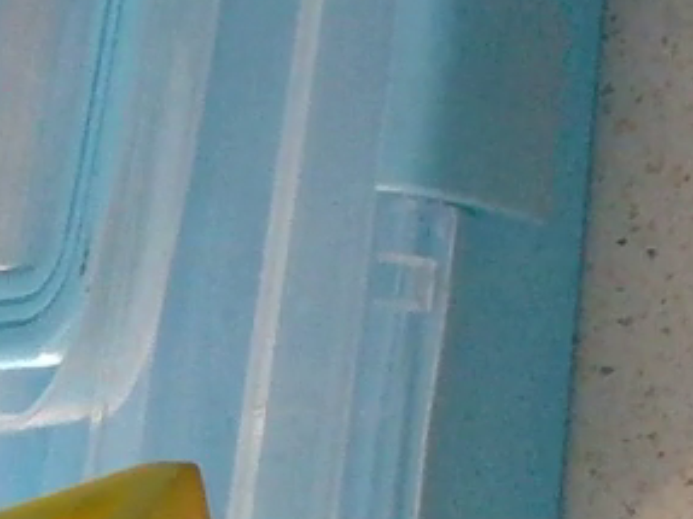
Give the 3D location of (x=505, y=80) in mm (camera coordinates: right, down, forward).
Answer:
(32, -35, 184)

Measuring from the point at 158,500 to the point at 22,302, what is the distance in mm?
109

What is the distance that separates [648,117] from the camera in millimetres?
230

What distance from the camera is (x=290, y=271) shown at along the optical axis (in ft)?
0.552

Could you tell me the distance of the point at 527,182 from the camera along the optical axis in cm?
19.6

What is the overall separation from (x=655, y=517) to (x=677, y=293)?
0.053 meters

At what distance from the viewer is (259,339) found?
6.62 inches

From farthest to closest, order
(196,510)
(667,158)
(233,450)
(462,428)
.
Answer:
(667,158), (462,428), (233,450), (196,510)

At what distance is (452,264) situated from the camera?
18.0 cm

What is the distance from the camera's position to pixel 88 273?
0.177 meters

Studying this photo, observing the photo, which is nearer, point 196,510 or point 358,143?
point 196,510

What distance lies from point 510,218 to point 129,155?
78 millimetres

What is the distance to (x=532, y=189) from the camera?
0.649 ft

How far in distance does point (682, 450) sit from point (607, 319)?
36 millimetres

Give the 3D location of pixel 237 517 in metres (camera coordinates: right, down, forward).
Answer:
(-0.017, 0.043, 0.167)

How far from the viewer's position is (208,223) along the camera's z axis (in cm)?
17.1

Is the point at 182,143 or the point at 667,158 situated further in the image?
the point at 667,158

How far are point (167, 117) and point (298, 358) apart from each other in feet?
0.160

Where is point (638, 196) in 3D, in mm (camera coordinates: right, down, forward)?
(73, -15, 230)

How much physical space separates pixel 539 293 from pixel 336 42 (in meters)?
0.083

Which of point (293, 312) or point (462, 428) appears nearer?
point (293, 312)

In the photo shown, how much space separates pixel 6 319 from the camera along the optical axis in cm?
18.8

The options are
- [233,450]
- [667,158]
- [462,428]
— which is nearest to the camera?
[233,450]
